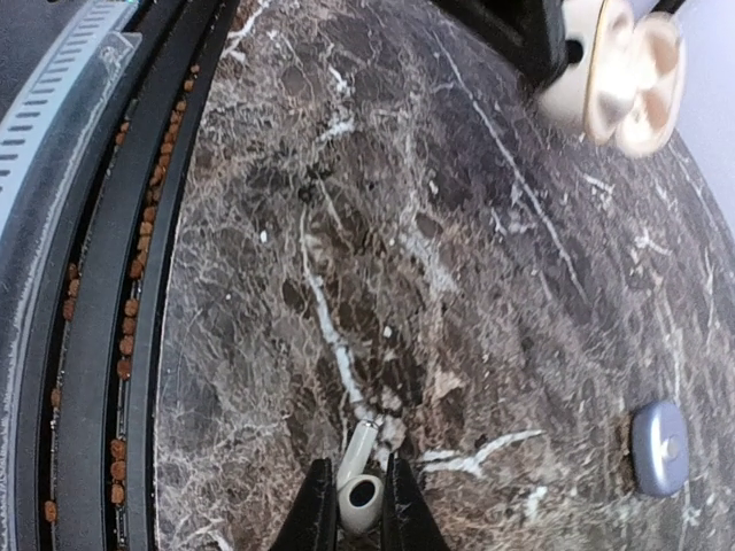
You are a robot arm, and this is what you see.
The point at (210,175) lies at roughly 183 millimetres from the camera.
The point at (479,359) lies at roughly 184 millimetres from the camera.
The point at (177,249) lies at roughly 162 millimetres from the camera.
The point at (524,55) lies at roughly 112 millimetres from the camera.
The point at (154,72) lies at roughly 203 millimetres from the camera.
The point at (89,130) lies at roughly 169 millimetres from the camera.
